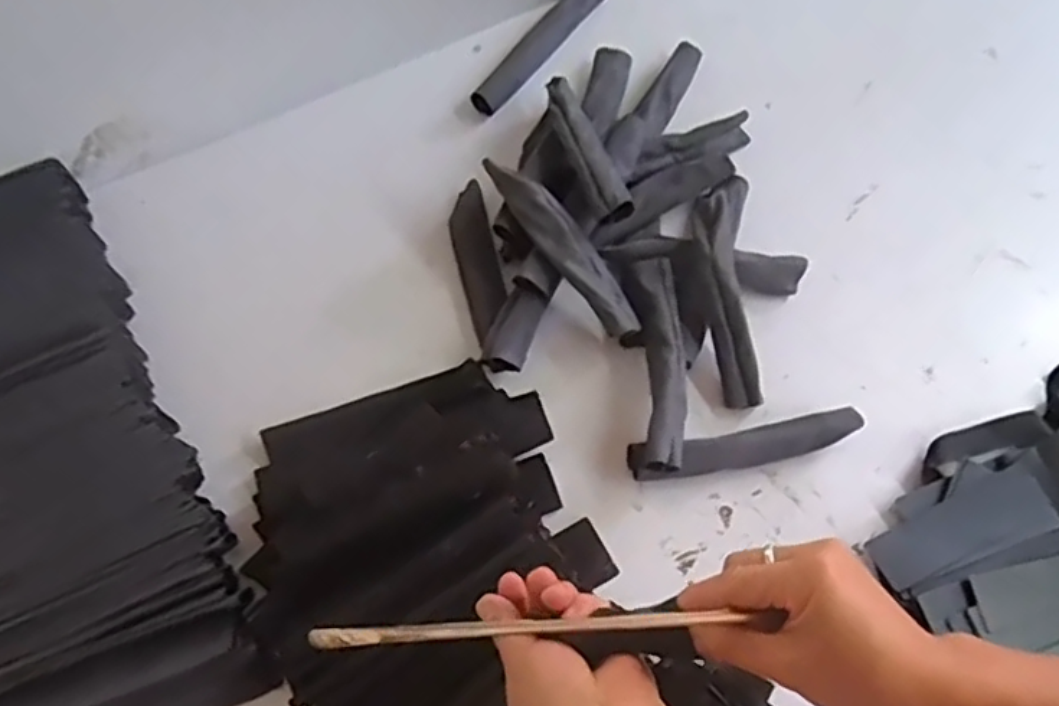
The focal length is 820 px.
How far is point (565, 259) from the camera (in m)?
0.678
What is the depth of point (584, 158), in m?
0.698
